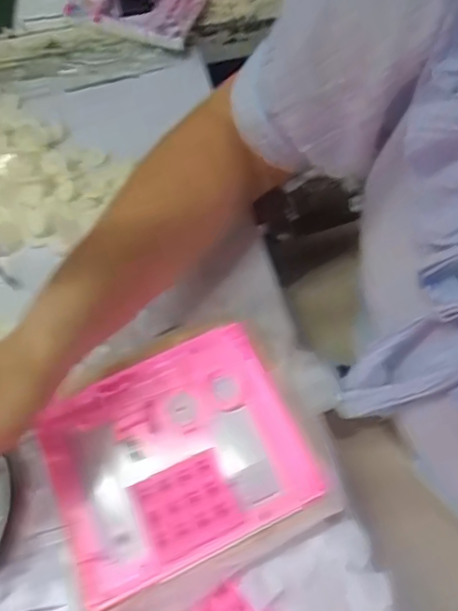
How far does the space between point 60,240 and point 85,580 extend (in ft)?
0.909

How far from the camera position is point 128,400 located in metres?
0.381

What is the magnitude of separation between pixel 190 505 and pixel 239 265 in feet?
0.637

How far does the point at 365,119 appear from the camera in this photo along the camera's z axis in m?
0.293

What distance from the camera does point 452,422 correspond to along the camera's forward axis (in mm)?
300

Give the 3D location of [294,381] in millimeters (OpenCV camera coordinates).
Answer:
(46, 54, 378)

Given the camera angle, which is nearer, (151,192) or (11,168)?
(151,192)

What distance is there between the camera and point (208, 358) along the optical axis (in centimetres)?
39.1

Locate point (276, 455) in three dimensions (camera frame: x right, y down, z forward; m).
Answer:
(0.033, 0.104, 0.371)

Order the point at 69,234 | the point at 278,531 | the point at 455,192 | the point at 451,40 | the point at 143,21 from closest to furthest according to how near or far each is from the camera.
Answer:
the point at 451,40 → the point at 455,192 → the point at 278,531 → the point at 69,234 → the point at 143,21

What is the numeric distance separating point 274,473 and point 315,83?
0.252 meters

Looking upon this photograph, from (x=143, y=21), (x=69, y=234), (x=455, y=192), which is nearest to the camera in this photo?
(x=455, y=192)

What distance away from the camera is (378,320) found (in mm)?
344

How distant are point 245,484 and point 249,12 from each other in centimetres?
48.7

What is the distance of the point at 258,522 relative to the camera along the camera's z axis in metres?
0.351

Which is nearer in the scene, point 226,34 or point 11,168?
point 11,168

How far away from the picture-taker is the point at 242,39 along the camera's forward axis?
0.584 m

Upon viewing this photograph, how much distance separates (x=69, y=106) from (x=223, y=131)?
0.225 metres

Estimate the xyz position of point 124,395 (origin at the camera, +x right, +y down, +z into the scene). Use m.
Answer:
(-0.075, 0.065, 0.381)

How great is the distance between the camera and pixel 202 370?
1.279 ft

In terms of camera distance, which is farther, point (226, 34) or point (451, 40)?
point (226, 34)

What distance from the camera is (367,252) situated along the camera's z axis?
366 mm

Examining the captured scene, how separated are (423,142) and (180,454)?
0.250m
